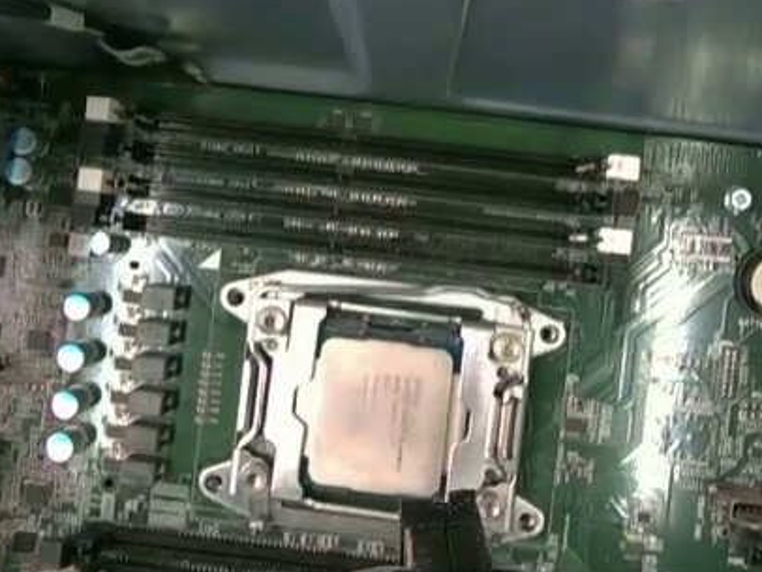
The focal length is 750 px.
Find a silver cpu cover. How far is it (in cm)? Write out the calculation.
Position in the image: (383, 392)
Opposite edges: (241, 391), (523, 425)
Apparent span = √((523 − 241)² + (425 − 391)²) = 284 px
Actual span ≈ 8.3 cm
Depth = focal length × actual span / apparent span = 750 × 8.3 / 284 = 21.9 cm
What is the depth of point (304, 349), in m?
0.22
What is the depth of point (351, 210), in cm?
22.2
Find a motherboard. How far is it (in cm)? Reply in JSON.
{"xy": [233, 321], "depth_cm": 22.3}
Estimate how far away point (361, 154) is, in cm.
22.3
